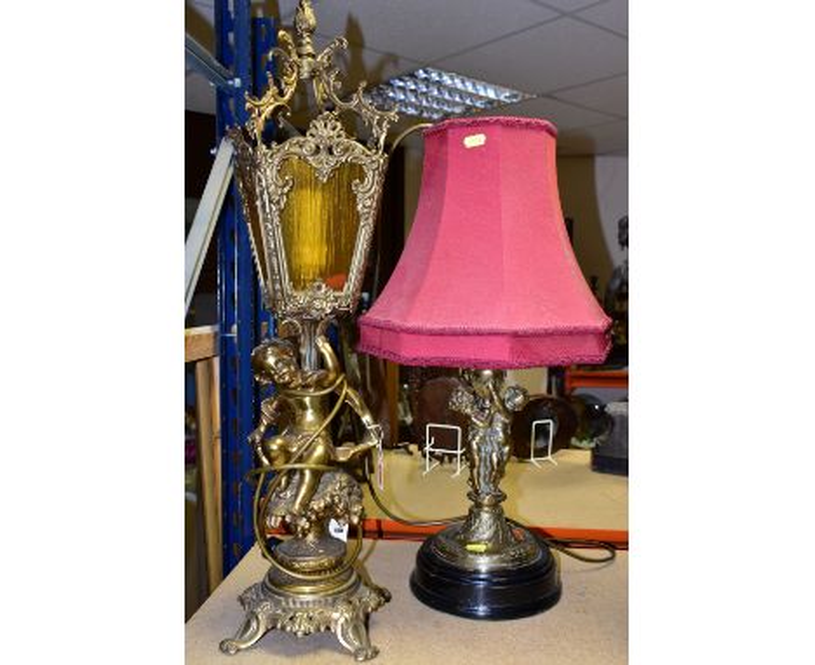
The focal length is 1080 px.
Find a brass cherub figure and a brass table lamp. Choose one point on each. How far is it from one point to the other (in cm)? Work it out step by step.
Brass cherub figure: at (303, 427), depth: about 121.7 cm
Brass table lamp: at (484, 329), depth: about 114.9 cm
Gap across the image: about 22.7 cm
Depth gap = 121.7 - 114.9 = 6.8 cm
Total distance = sqrt(gap across the image^2 + depth gap^2) = sqrt(22.7^2 + 6.8^2) = 23.7 cm
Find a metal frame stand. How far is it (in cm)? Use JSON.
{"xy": [443, 450], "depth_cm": 173.5}
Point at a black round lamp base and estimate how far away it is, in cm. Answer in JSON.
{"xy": [486, 587], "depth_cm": 124.4}
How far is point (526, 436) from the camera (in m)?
1.773
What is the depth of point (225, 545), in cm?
142.7
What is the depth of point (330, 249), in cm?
122.5
